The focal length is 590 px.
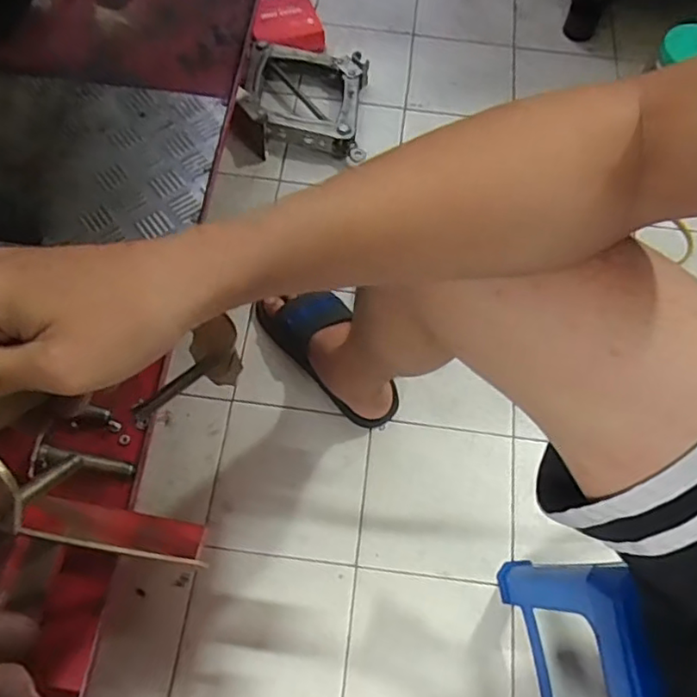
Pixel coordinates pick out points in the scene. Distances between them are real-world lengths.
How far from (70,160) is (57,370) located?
2.169 feet

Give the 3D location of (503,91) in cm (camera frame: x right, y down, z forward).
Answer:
(28.9, -47.8, 112.5)

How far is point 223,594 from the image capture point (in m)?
0.723

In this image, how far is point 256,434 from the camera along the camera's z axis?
0.817 metres

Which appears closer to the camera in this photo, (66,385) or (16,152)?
(66,385)

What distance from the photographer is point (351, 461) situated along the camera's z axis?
80.2cm

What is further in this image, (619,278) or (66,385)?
(619,278)

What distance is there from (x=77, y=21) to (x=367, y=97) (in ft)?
1.562

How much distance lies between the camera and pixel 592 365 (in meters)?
0.351

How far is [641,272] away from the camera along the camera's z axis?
34.5 cm

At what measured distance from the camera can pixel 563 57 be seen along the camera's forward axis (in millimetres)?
1162

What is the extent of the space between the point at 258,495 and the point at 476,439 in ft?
1.007

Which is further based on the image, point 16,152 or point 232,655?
point 16,152

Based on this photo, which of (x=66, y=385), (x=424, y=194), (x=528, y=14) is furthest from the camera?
(x=528, y=14)

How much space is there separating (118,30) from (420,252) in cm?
79.6

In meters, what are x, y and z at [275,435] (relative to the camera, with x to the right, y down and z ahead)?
(-0.101, 0.121, 0.818)

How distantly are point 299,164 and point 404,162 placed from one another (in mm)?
780

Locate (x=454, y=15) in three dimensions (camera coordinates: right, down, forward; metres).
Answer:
(0.206, -0.646, 1.176)

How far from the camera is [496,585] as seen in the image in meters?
0.743

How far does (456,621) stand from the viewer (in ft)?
2.382

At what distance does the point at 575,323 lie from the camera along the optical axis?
341mm

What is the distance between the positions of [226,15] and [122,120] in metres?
0.276

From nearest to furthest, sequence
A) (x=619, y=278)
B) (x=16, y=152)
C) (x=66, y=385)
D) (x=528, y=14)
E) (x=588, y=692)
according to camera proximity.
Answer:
(x=66, y=385), (x=619, y=278), (x=588, y=692), (x=16, y=152), (x=528, y=14)
